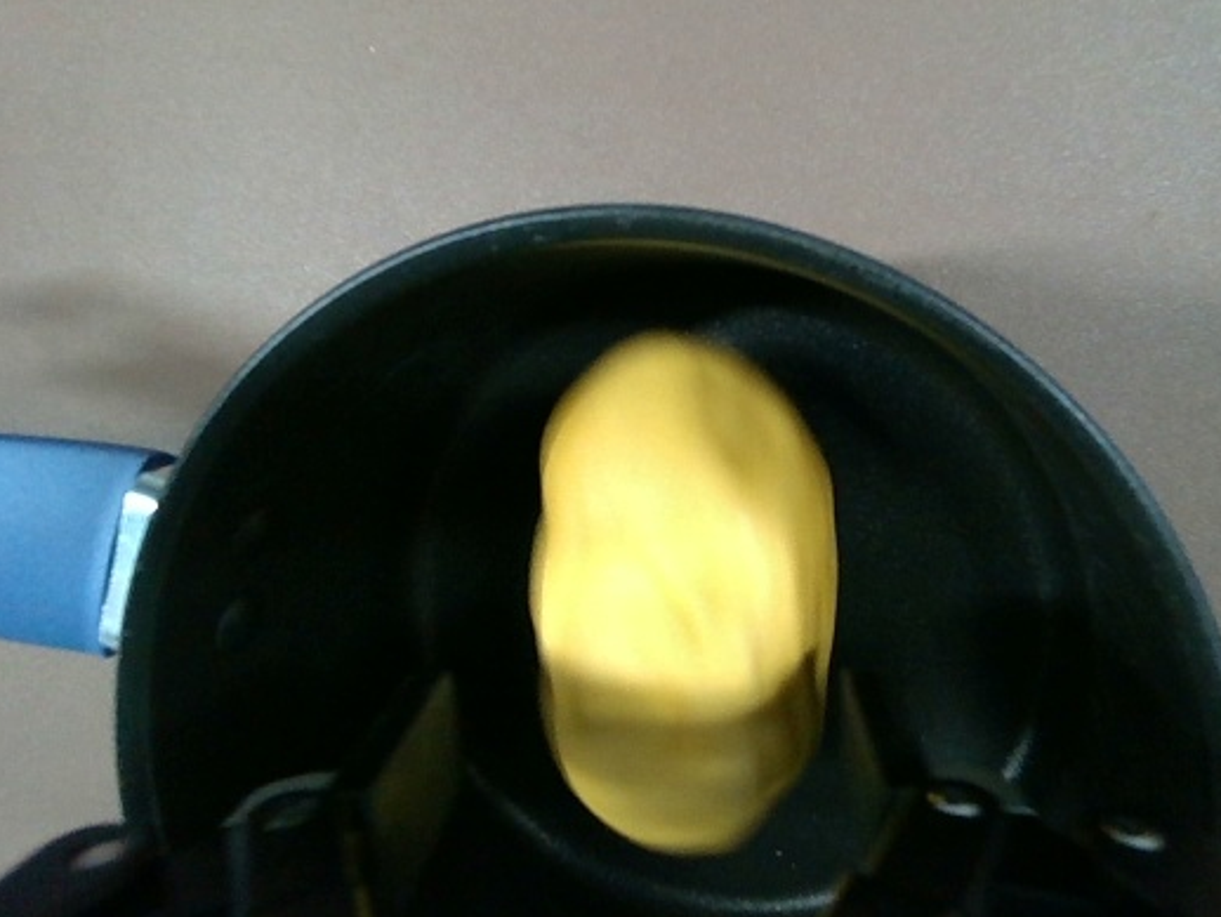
Prompt: Planning a pinch grasp on the yellow potato: how wide is it? (in centimetres) Answer in JSON.
Response: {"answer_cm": 4.8}

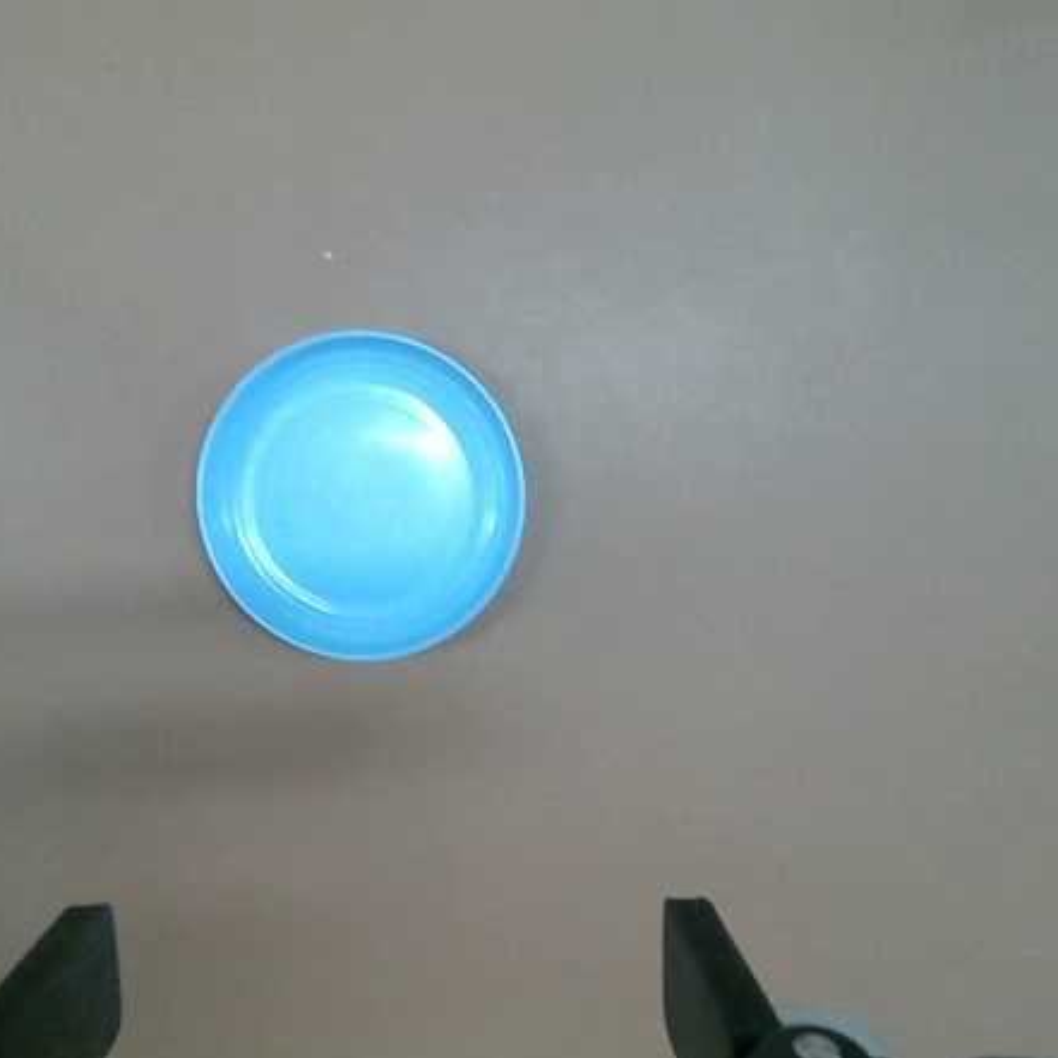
Prompt: Planning a pinch grasp on the plate: how wide is it? (in centimetres) Answer in JSON.
Response: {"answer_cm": 20.1}

